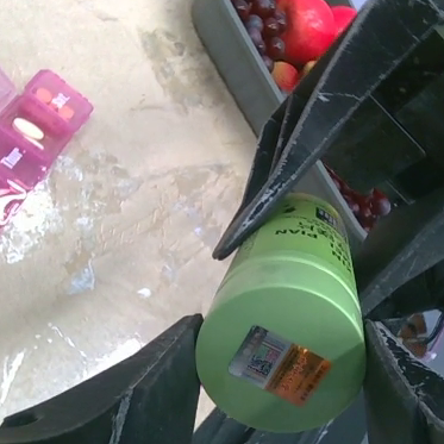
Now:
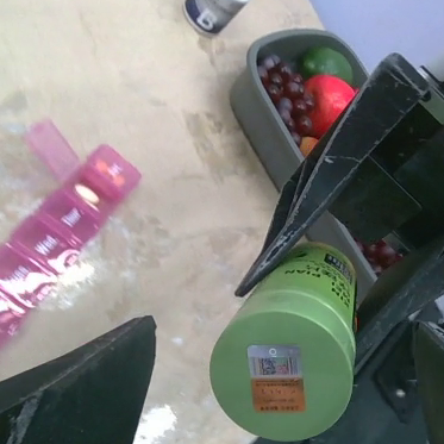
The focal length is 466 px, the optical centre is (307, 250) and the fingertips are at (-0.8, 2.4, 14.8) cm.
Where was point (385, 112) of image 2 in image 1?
[394, 38]
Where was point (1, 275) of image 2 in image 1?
out of view
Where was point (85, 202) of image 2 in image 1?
[27, 140]
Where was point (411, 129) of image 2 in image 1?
[416, 59]
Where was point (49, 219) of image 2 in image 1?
out of view
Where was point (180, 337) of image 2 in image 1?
[147, 288]
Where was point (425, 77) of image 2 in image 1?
out of view
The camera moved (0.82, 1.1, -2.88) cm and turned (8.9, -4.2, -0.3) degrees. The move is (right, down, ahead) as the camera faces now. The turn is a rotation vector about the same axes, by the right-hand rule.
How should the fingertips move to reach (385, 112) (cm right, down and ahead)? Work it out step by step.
Same point in image 1: (394, 38)
Lens distortion: small
Without the rotation = (394, 38) rotated by (-8.9, 4.2, 0.3) degrees = (425, 118)
Disparity in x = 425 - 385 = 40 px
Pixels from centre = 425 - 307 = 118 px
Depth = (focal length · move right - pixels from centre · move ahead) / disparity = (466 · 0.82 - 118 · (-2.88)) / 40 = (382.12 - (-339.84)) / 40 = 721.96 / 40 = 18.0 cm
Right of the camera = (x - centre x) · depth / focal length = (385 - 307) · 18.0 / 466 = 3.0 cm
Down from the camera = (y - centre y) · depth / focal length = (112 - 250) · 18.0 / 466 = -5.3 cm
Offset = (right, down, depth) - fingertips = (3.0, -5.3, 18.0) - (-0.8, 2.4, 14.8) = (3.8, -7.7, 3.2) cm
If I closed now, would that point be between the fingertips? no
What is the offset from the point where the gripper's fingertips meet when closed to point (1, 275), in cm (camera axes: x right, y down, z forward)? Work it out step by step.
Same point in image 1: out of view, so can't triangulate
Depth by eye ≈ 28.2 cm
Right of the camera ≈ -18.8 cm
Down from the camera ≈ 1.6 cm
Offset = (right, down, depth) - fingertips = (-18.8, 1.6, 28.2) - (-0.8, 2.4, 14.8) = (-18.0, -0.8, 13.4) cm
If I closed now, would that point be between the fingertips? no
